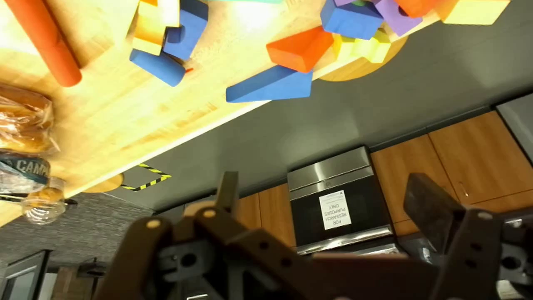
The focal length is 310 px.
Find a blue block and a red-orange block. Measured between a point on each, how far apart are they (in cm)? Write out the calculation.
Blue block: pixel (280, 83), depth: about 50.2 cm
Red-orange block: pixel (297, 51), depth: about 45.0 cm
Gap across the image: about 4.3 cm
Depth gap = 50.2 - 45.0 = 5.2 cm
Straight-line distance = sqrt(gap across the image^2 + depth gap^2) = sqrt(4.3^2 + 5.2^2) = 6.7 cm
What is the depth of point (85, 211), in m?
3.09
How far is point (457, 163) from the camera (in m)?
2.02
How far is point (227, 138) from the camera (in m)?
2.25
